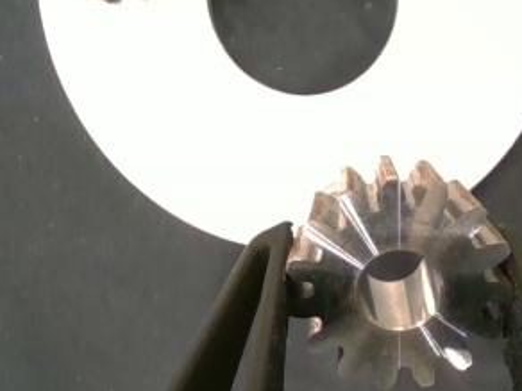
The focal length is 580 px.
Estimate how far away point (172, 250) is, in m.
0.174
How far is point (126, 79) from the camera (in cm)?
15.6
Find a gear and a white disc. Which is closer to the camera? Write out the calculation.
Gear: pixel (401, 250), depth ≈ 10.7 cm
White disc: pixel (229, 147), depth ≈ 16.2 cm
Comparison: 10.7 < 16.2
Closer: gear
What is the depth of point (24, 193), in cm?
16.8
